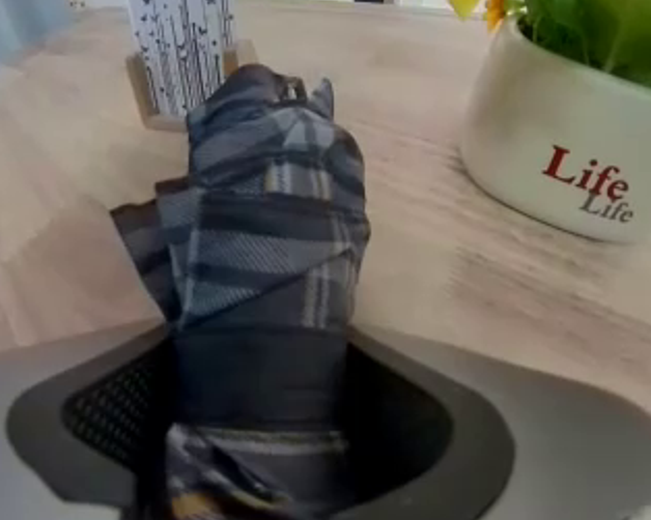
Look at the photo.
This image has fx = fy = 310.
Query: Which lies at the greater depth: the spot at pixel [67, 117] or the spot at pixel [222, 214]?
Result: the spot at pixel [67, 117]
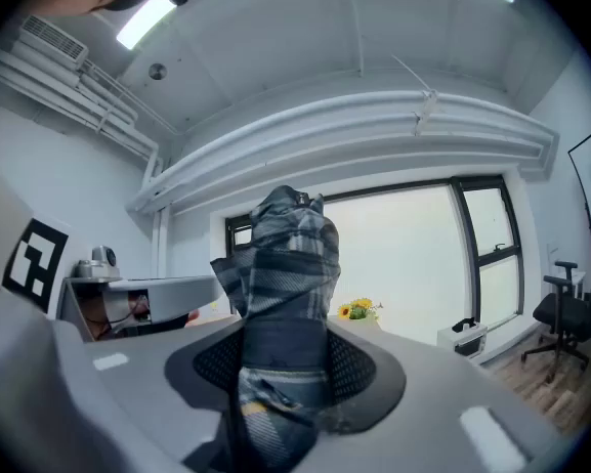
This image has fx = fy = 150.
Query: Which lies at the greater depth: the spot at pixel [217, 198] or the spot at pixel [266, 126]?
Result: the spot at pixel [217, 198]
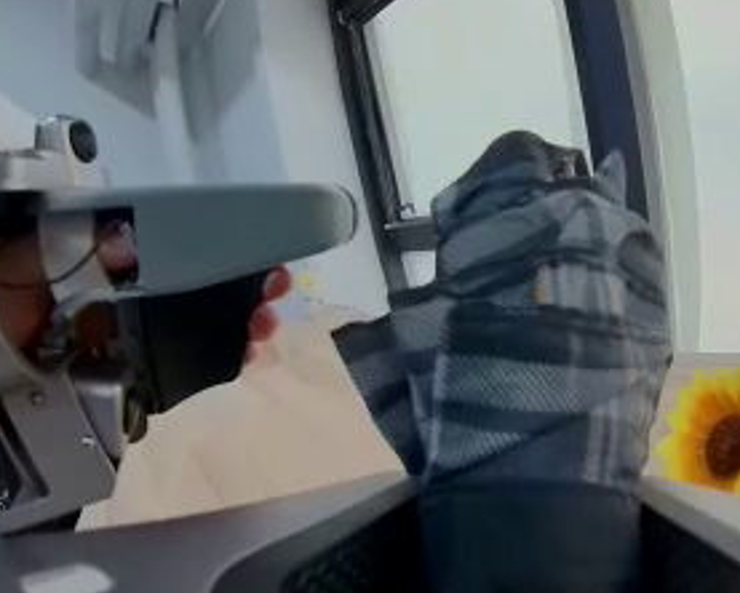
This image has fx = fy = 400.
Query: Which lies at the greater depth: the spot at pixel [508, 223] or the spot at pixel [289, 487]?
Result: the spot at pixel [289, 487]
